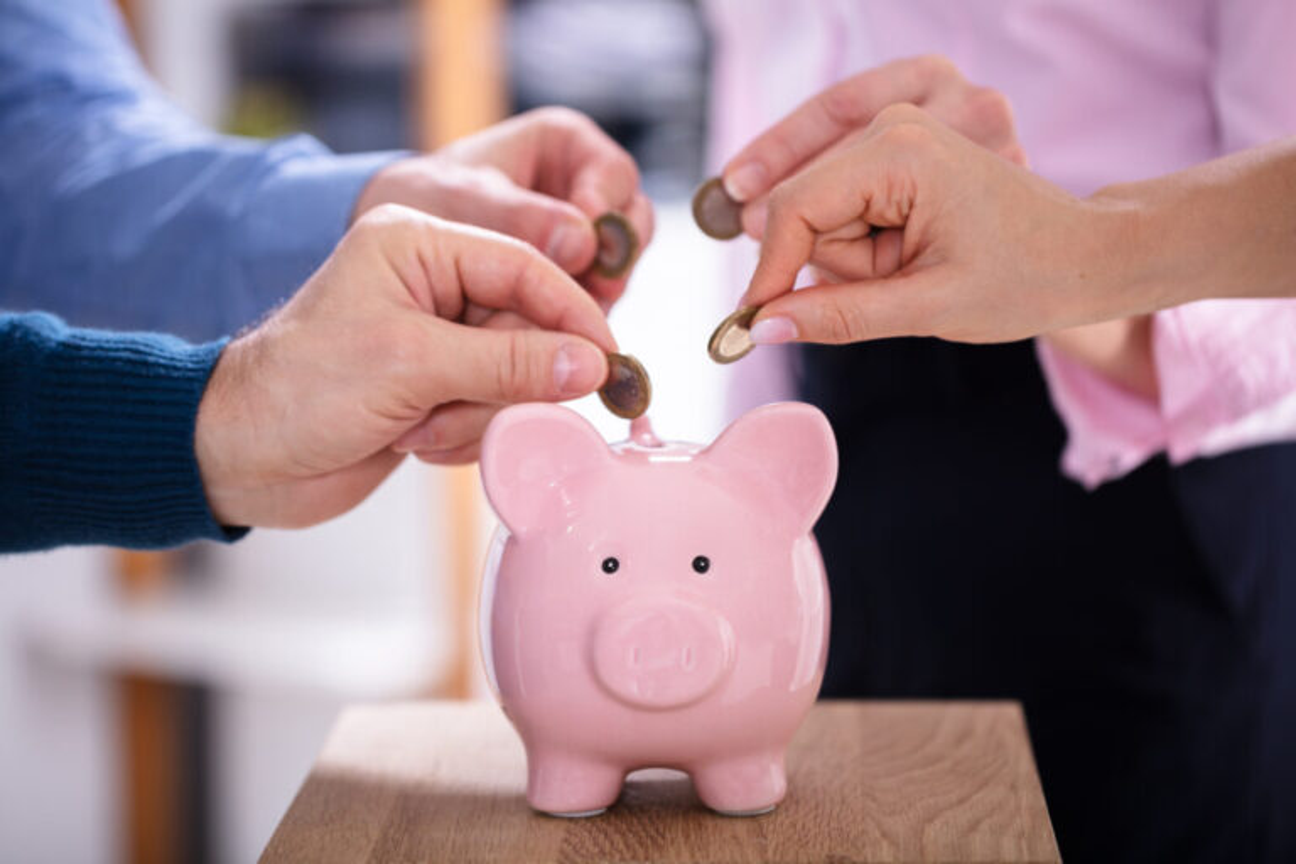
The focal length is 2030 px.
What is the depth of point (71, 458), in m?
0.757
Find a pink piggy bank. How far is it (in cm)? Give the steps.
Location: (657, 603)
Edges: (599, 812), (664, 444)
Size in pixels = √((664 - 599)² + (812 - 444)²) = 374 px
Actual size ≈ 13.2 cm
Distance from the camera = focal length · actual size / size in pixels = 2030 · 13.2 / 374 = 71.6 cm
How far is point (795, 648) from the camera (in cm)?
72.1
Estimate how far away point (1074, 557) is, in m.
0.937
